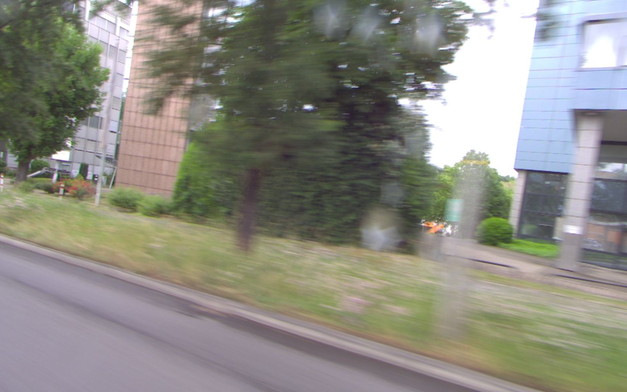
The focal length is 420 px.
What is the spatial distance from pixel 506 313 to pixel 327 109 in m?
3.57

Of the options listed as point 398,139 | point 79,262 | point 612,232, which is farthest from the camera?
point 612,232

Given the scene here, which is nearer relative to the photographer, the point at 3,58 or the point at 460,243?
the point at 460,243

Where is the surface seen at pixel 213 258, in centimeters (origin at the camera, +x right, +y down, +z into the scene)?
(-171, 103, 711)

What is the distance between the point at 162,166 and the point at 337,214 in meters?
26.1

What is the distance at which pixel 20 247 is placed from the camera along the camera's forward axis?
8703 millimetres

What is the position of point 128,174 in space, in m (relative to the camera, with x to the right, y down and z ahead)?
(-16.09, -1.76, 36.42)

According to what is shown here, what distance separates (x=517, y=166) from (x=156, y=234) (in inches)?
1340

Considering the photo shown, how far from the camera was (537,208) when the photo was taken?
35083 millimetres

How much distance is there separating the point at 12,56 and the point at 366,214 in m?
12.0

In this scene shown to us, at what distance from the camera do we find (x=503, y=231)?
26111mm

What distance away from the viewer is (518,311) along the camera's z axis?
4.70 m

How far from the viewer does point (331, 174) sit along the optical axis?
13.1 metres

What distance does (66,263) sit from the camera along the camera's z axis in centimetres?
761

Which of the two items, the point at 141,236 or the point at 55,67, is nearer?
the point at 141,236

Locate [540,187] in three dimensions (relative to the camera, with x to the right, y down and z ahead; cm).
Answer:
(2146, -72, 3921)

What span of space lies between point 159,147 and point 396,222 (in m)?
28.2

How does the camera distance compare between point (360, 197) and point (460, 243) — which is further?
point (360, 197)

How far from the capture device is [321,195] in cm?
1375

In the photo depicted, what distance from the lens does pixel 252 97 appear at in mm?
6156

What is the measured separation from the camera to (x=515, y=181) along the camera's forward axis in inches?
1419

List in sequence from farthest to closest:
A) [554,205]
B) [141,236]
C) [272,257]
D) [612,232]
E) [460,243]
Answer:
[554,205]
[612,232]
[141,236]
[272,257]
[460,243]

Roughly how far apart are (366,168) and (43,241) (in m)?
8.56
